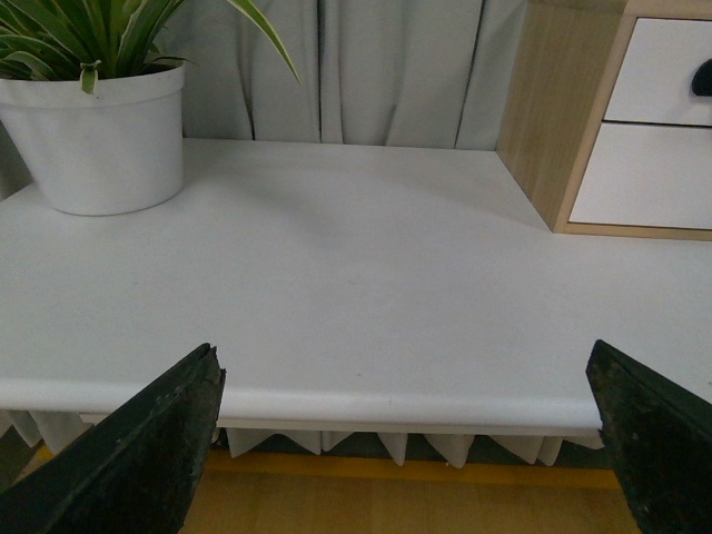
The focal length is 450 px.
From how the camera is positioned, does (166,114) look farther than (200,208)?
No

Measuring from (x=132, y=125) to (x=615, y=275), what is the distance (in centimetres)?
46.6

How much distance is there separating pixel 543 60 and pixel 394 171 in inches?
8.57

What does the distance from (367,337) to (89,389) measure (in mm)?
183

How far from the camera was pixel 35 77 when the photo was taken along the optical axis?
36.8 centimetres

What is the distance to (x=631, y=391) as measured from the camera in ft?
0.28

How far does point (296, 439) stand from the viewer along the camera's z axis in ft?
3.54

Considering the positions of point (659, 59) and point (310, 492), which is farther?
point (310, 492)

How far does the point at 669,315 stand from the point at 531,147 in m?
0.26

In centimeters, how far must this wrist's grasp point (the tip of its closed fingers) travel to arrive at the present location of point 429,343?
22.1

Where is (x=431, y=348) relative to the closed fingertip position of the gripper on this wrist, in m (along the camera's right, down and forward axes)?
(0.043, 0.034, 0.211)

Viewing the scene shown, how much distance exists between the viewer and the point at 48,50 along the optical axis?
14.34 inches

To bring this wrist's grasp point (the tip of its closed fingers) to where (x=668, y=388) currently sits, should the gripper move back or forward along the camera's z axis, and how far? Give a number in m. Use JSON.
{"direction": "back", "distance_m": 0.021}

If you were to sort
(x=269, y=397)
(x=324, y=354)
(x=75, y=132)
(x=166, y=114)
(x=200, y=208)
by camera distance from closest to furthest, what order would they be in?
(x=269, y=397) < (x=324, y=354) < (x=75, y=132) < (x=166, y=114) < (x=200, y=208)

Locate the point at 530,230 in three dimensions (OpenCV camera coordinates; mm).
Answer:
(183, -45, 465)

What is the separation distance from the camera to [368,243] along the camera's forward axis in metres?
0.44

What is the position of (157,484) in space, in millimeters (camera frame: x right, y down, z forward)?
(-33, 35, 74)

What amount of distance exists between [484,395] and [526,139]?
38.4cm

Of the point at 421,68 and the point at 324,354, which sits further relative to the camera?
the point at 421,68

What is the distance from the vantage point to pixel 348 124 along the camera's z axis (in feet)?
2.17

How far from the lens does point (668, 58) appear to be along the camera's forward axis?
354 millimetres

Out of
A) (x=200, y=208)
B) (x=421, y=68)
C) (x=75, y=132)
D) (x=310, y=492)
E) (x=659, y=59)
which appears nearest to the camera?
(x=659, y=59)

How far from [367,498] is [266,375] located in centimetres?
84.7

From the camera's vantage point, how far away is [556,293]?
0.37 meters

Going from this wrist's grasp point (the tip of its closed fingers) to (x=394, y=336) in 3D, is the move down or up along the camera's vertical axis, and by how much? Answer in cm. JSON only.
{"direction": "down", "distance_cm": 2.7}

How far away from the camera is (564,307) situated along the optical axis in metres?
0.36

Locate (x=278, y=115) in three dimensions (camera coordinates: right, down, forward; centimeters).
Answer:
(-11.4, -23.5, 65.7)
